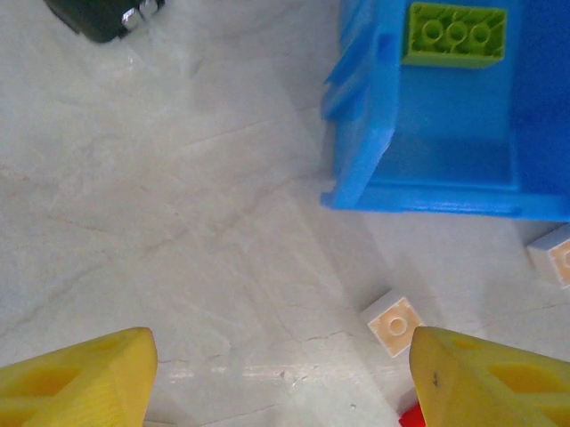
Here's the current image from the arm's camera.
Q: Image-frame direction for moving the lime brick at (454, 34) into line with the gripper: left or right?
A: left
Q: Based on the image, should the gripper go right or left to line up with the cream brick at (394, 325)?
A: right
Q: In the image, to move the lime brick at (454, 34) to the cream brick at (394, 325), is the direction down or up?
A: down
